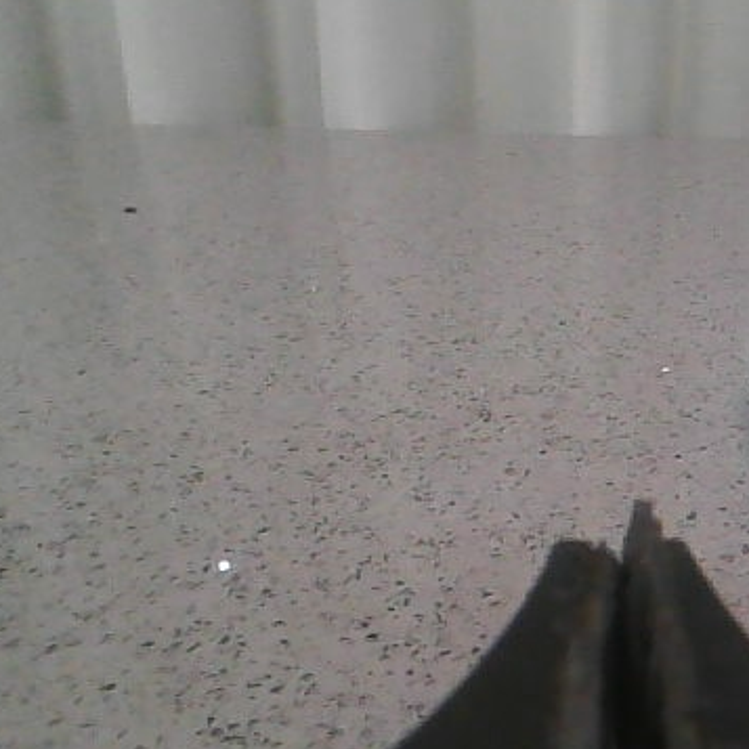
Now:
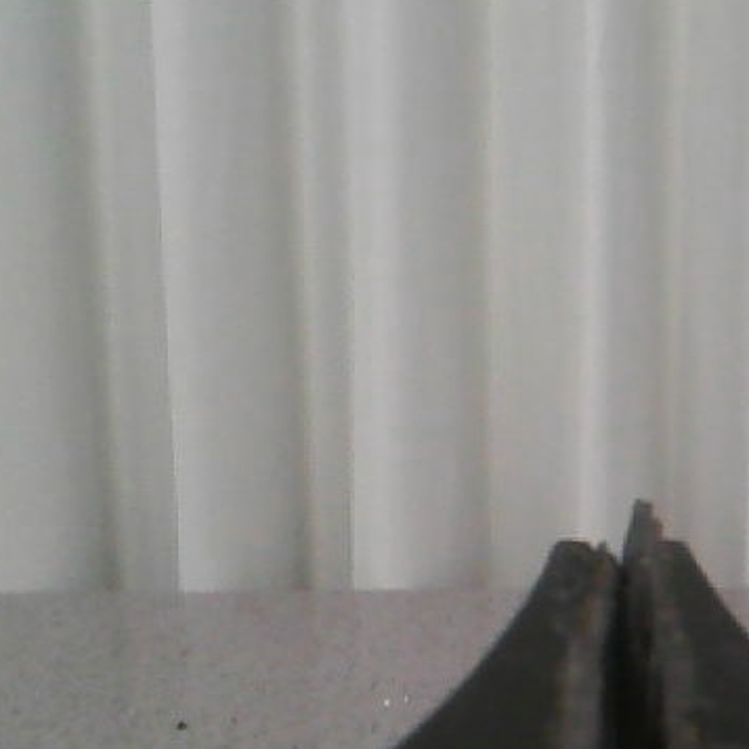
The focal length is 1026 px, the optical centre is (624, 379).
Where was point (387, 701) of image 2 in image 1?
[363, 206]
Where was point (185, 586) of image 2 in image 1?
[137, 118]
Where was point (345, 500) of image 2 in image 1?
[310, 27]
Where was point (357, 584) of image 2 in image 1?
[329, 122]
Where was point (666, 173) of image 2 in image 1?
out of view
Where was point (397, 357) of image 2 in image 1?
out of view
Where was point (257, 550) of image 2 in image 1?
[215, 84]
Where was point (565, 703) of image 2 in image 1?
on the gripper
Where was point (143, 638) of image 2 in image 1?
[92, 156]
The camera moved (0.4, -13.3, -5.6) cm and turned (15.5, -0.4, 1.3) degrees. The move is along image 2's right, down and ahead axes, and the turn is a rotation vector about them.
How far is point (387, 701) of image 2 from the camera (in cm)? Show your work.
In image 1: (363, 206)
Lens distortion: small
Corrected for the turn = (363, 206) rotated by (-15.5, 0.4, -1.3) degrees = (372, 491)
Shift in y = 491 - 701 = -210 px
Pixels from centre = 491 - 379 = 112 px
Depth = (focal length * move down - pixels from centre * move ahead) / shift = (1026 * (-13.3) - 112 * (-5.6)) / (-210) = (-13645.8 - (-627.2)) / (-210) = -13018.6 / (-210) = 62.0 cm
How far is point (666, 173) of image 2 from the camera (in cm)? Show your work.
In image 1: out of view, so can't triangulate
Depth: about 77.3 cm
